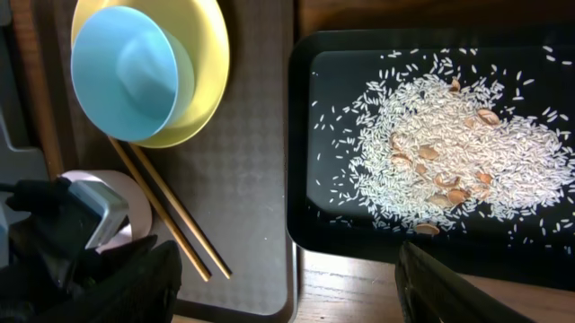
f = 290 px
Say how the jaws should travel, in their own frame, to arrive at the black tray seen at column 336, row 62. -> The fingertips will meet the black tray seen at column 336, row 62 after a gripper-frame move of 4.4 centimeters to the right, 4.3 centimeters up and 19.9 centimeters forward.
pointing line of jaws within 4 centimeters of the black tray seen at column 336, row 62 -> no
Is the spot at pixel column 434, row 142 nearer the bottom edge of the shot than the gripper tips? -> No.
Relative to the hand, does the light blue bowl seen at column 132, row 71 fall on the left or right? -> The answer is left.
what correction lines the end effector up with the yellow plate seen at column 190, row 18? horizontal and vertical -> Shift it 9.3 centimeters to the left and 8.0 centimeters up.
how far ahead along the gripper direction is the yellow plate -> Still 24.1 centimeters.
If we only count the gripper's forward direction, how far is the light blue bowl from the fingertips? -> Still 25.1 centimeters.
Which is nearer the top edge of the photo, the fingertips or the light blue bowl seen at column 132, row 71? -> The light blue bowl seen at column 132, row 71 is closer to the top edge than the fingertips.
